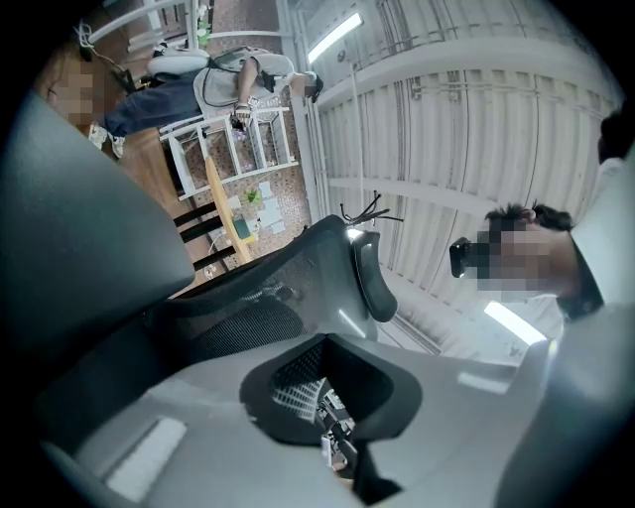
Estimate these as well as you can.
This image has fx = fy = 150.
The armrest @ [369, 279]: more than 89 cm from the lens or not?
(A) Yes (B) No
(B)
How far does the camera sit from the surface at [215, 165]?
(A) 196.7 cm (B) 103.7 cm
(A)
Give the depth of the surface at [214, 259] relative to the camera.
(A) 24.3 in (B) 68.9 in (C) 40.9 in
(C)
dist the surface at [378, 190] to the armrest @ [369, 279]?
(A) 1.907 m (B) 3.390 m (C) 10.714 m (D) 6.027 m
(A)
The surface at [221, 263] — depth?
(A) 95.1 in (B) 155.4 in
(A)
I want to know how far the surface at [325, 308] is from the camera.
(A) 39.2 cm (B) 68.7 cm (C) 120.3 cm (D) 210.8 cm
(A)
